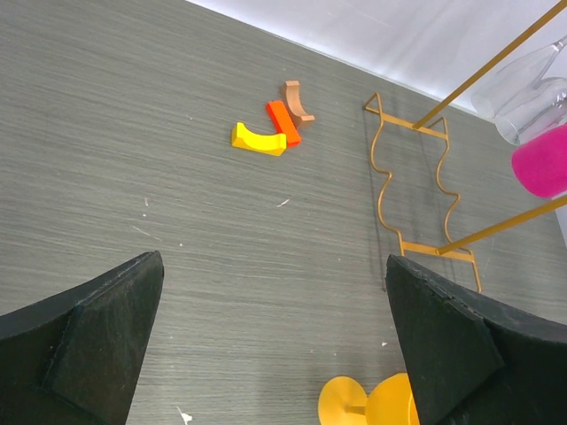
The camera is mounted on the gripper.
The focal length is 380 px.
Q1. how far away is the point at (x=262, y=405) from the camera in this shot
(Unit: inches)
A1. 17.0 inches.

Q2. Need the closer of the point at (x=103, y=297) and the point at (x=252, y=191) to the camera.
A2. The point at (x=103, y=297).

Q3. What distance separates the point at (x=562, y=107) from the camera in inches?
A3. 19.7 inches.

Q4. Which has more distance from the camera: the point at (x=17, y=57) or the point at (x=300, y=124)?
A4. The point at (x=300, y=124).

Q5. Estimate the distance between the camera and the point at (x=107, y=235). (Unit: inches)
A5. 16.9 inches.

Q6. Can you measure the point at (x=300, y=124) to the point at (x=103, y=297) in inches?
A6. 21.2 inches.

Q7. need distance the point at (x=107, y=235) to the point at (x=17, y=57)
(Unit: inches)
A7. 10.0 inches.

